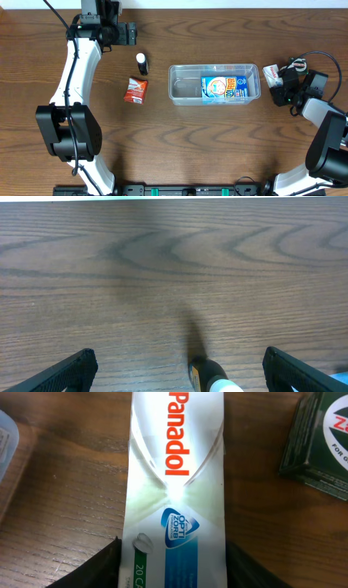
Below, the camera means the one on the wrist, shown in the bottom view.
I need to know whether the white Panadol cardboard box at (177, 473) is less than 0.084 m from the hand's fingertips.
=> Yes
